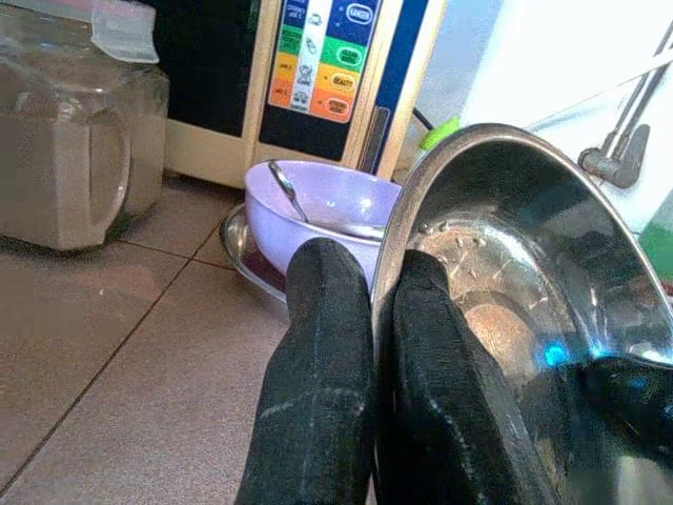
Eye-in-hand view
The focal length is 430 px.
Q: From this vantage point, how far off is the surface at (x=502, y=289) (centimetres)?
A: I'd estimate 16.9 cm.
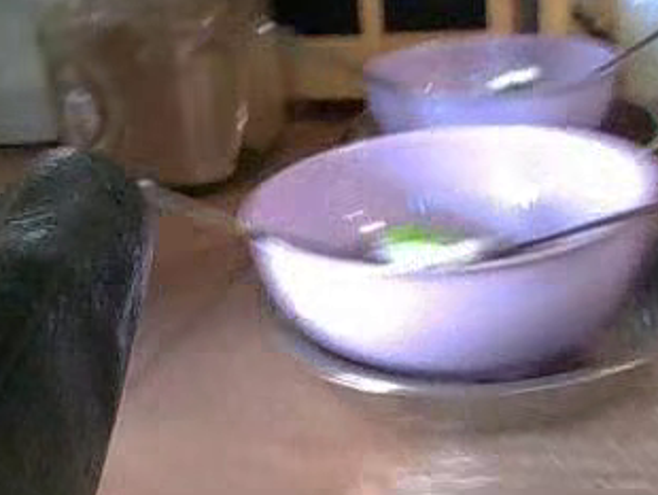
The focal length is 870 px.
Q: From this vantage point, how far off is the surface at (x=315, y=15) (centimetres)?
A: I'd estimate 58.5 cm.
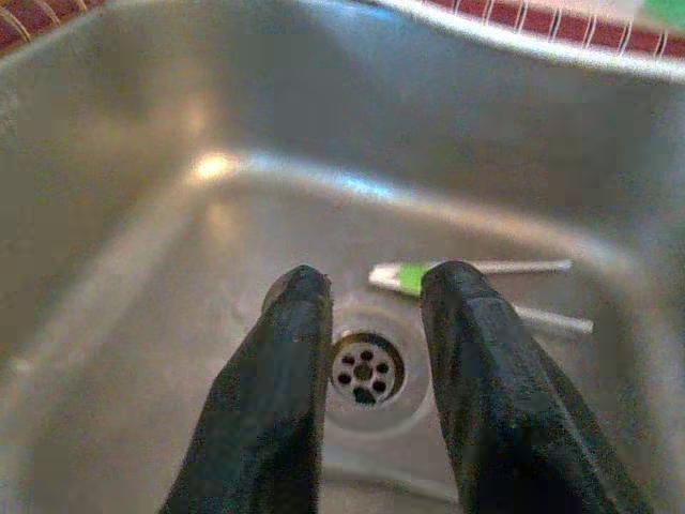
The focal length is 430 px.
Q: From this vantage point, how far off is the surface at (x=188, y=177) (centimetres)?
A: I'd estimate 32.6 cm.
